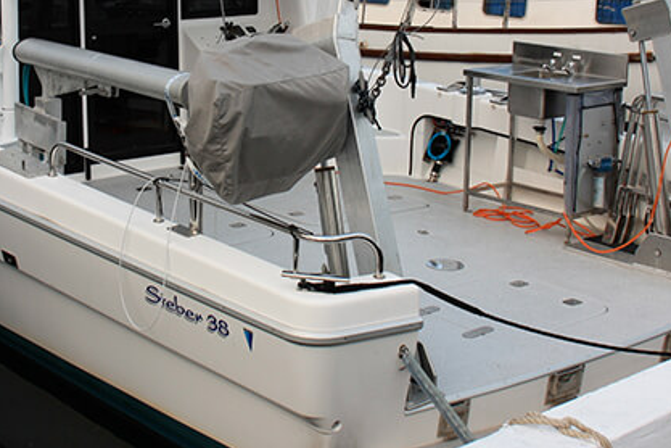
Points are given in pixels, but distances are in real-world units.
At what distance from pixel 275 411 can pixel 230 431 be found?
1.23 ft

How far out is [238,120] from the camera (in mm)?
3494

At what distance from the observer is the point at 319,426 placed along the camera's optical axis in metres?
3.85

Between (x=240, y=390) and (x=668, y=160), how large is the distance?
9.19 feet

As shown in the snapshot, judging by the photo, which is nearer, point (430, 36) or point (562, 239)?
point (562, 239)

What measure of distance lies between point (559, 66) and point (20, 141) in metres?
2.88

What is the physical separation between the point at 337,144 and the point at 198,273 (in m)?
0.79

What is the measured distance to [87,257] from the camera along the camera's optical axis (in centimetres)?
460

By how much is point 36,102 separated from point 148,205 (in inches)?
32.0

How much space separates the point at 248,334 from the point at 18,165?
70.1 inches

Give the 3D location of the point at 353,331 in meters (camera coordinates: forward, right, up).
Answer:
(3.74, 0.06, -0.38)

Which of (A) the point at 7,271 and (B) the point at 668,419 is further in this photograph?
(A) the point at 7,271

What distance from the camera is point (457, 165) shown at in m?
6.62

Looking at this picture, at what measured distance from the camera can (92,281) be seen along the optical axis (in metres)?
4.65

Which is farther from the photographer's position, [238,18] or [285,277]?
[238,18]

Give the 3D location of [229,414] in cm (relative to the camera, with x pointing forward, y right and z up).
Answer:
(428, -44, -78)

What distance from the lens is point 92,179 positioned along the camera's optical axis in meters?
5.88

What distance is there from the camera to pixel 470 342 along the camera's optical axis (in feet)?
15.0

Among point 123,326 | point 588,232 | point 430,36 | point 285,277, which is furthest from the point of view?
point 430,36

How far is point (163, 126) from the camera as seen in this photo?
619cm

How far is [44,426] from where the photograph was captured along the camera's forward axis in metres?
5.28

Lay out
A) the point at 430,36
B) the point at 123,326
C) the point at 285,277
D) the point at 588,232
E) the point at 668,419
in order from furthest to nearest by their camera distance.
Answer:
the point at 430,36, the point at 588,232, the point at 123,326, the point at 285,277, the point at 668,419

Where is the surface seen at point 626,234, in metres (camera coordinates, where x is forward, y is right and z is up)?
(5.58, 1.52, -0.05)
